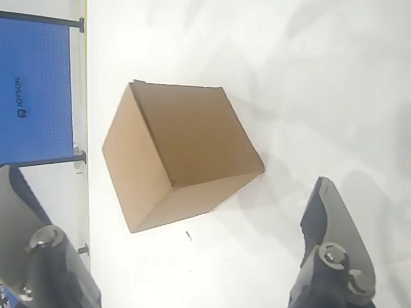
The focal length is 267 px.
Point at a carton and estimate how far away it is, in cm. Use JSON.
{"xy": [179, 155], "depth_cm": 15.8}
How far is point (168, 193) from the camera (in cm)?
14.8
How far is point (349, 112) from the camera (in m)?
0.14
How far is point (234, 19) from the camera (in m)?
0.20
